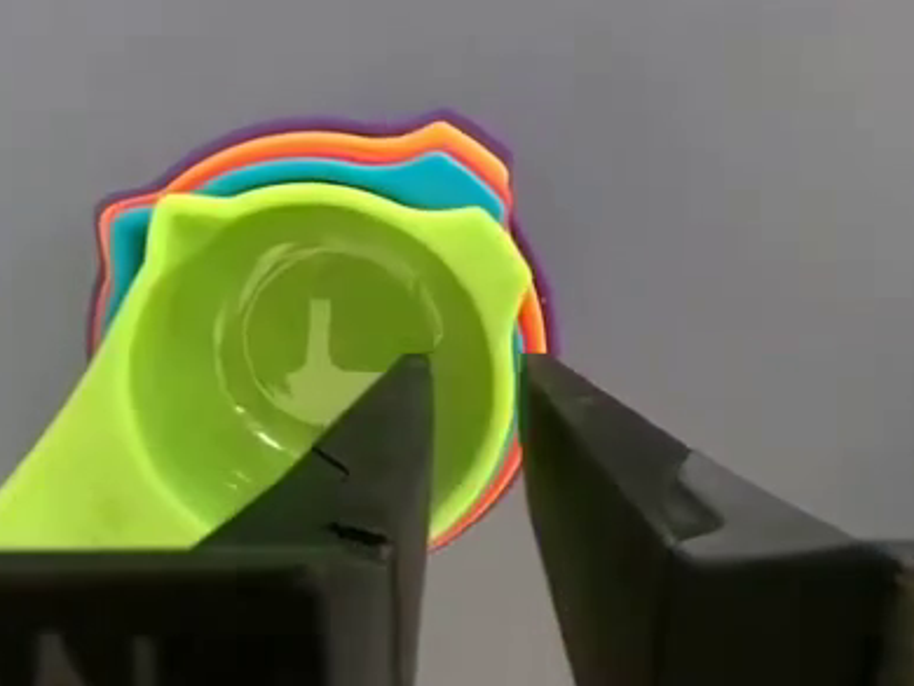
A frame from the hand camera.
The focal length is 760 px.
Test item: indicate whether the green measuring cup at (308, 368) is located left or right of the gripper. Left
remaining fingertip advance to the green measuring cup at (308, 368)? About 24 mm
